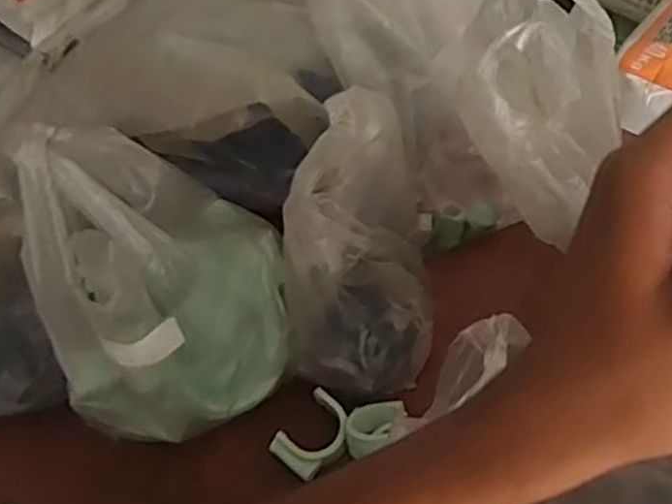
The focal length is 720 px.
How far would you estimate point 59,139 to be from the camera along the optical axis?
35.2 centimetres

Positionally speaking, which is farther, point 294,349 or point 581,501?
point 294,349

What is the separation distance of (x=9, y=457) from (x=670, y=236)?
431 millimetres

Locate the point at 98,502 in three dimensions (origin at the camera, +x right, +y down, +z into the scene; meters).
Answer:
(-0.146, 0.156, 0.473)

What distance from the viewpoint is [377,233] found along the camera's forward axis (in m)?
0.41

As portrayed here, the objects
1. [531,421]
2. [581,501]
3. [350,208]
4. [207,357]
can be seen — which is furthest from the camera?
[207,357]

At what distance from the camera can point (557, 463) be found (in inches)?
8.05

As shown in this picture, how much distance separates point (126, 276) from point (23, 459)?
0.18 meters

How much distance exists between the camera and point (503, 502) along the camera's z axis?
8.59 inches

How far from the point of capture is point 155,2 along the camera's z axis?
506 mm

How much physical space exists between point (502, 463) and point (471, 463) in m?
0.01

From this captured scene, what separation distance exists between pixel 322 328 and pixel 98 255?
152mm

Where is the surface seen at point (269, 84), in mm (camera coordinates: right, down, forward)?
(-38, -99, 429)

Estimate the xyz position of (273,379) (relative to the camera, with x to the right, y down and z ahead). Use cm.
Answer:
(-3.6, 7.8, 45.0)

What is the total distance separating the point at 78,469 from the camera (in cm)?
47.4

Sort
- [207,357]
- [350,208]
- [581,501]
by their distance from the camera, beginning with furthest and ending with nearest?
[207,357], [350,208], [581,501]

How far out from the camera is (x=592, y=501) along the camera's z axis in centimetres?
34.0

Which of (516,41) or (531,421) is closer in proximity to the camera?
(531,421)

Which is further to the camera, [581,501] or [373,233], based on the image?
[373,233]

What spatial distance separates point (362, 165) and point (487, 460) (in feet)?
0.62

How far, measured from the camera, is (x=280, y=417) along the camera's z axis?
471 mm

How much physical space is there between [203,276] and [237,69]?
12.3 centimetres

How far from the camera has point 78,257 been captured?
358mm
